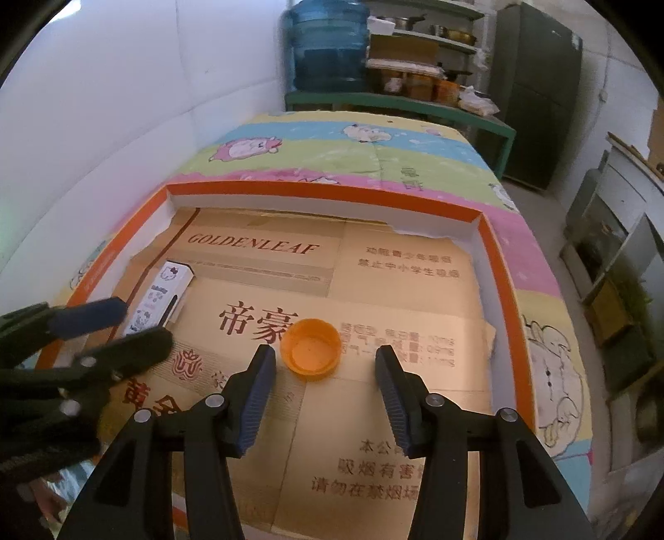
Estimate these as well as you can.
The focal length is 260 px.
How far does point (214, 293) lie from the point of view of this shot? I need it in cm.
I'd say 15.9 cm.
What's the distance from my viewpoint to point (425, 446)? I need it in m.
Depth: 0.062 m.
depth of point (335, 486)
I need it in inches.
About 3.6 in from the camera.
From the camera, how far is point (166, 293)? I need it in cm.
Depth: 14.4 cm.
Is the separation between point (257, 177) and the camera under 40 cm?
Yes.
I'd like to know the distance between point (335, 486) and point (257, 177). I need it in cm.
Just about 29.3 cm.
